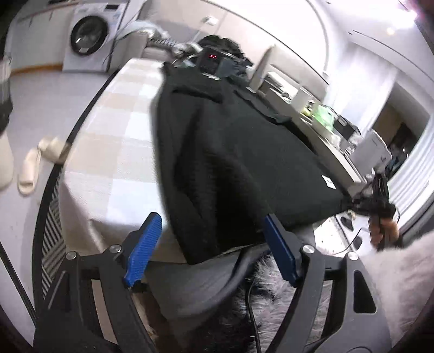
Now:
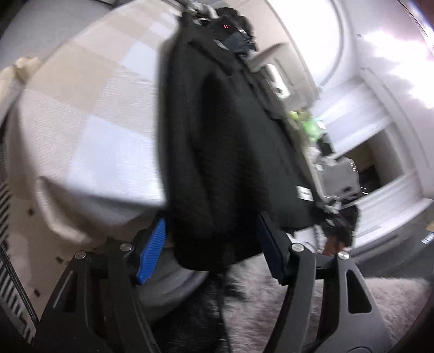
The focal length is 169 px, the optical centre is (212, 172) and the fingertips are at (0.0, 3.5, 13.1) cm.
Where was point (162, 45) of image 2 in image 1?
[151, 105]
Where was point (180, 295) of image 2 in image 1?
[218, 301]
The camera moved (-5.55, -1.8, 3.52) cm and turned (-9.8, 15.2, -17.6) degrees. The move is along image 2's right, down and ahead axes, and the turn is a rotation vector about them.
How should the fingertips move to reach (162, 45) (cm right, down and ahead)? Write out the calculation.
In image 1: (151, 105)
Lens distortion: too large to triangulate
Depth ≈ 18.6 cm
Right of the camera ≈ -7.3 cm
Down from the camera ≈ -18.5 cm
From the fingertips = (right, down, depth) - fingertips = (-7.3, -18.5, 18.6) - (0.0, 3.5, 13.1) = (-7.3, -22.0, 5.5) cm
Would the fingertips close on that exact spot? no
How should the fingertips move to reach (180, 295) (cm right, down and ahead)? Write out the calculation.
In image 1: (218, 301)
Lens distortion: noticeable, but triangulation still works here
Without the rotation = (218, 301) rotated by (9.8, -15.2, 17.6) degrees = (141, 255)
Disparity in y = 255 - 295 = -40 px
Pixels from centre = 255 - 172 = 83 px
Depth = (focal length * move down - pixels from centre * move ahead) / disparity = (169 * (-1.8) - 83 * 3.52) / (-40) = (-304.2 - 292.16) / (-40) = -596.36 / (-40) = 14.9 cm
Right of the camera ≈ -3.6 cm
Down from the camera ≈ 13.8 cm
From the fingertips = (right, down, depth) - fingertips = (-3.6, 13.8, 14.9) - (0.0, 3.5, 13.1) = (-3.6, 10.3, 1.8) cm
Would the fingertips close on that exact spot? no
